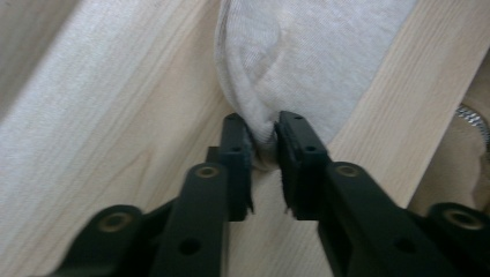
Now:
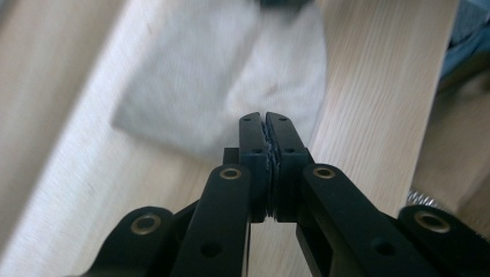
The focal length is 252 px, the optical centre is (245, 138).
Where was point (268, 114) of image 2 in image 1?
moved
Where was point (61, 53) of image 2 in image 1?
out of view
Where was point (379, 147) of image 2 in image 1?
[447, 45]
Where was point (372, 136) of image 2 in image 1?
[444, 33]
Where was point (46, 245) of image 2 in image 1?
[100, 51]
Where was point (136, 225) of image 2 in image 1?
on the gripper
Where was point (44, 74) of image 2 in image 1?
out of view
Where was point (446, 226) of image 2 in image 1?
on the gripper
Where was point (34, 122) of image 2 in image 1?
out of view
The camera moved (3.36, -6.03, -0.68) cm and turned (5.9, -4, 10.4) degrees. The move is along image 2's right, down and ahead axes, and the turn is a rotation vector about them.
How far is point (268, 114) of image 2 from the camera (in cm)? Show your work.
Match in image 1: it moved, so can't triangulate
Depth by eye ≈ 10.8 cm
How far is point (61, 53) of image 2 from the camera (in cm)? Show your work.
Match in image 1: out of view, so can't triangulate
Depth by eye ≈ 11.7 cm
